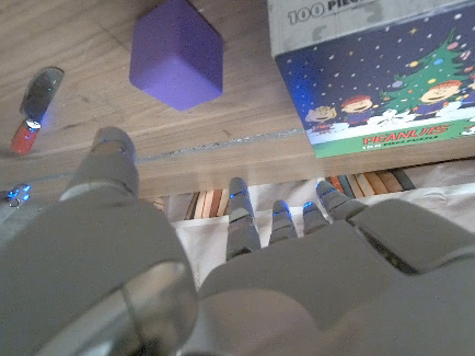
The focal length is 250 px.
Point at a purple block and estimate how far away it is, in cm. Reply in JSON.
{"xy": [177, 43], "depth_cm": 13.2}
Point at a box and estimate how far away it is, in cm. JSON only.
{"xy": [418, 59], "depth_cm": 11.8}
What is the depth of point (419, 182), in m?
0.473
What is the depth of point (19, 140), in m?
0.285
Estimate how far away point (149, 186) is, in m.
0.578
